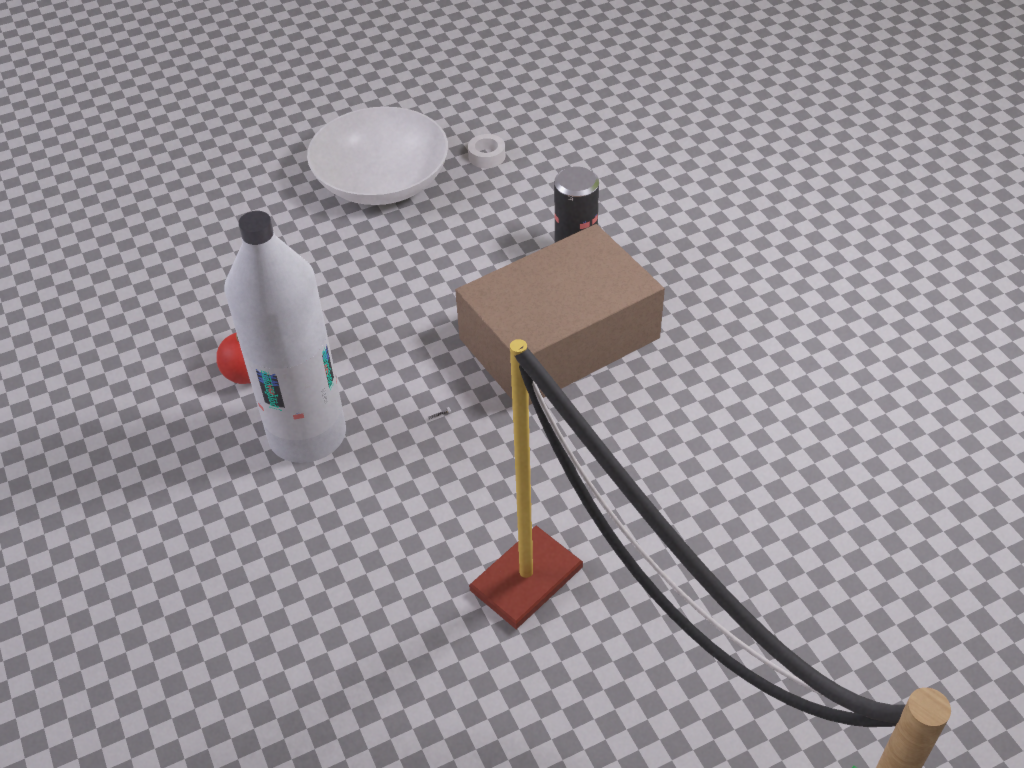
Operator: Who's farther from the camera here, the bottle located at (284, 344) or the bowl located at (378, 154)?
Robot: The bowl.
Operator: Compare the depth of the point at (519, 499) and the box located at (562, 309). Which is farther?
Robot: The box located at (562, 309).
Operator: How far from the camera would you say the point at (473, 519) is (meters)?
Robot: ~1.27 metres.
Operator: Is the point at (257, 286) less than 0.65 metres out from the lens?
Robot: No.
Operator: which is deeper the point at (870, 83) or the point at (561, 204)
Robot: The point at (870, 83).
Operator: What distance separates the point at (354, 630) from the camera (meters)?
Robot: ~1.19 metres.
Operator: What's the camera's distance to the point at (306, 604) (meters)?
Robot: ~1.21 metres.
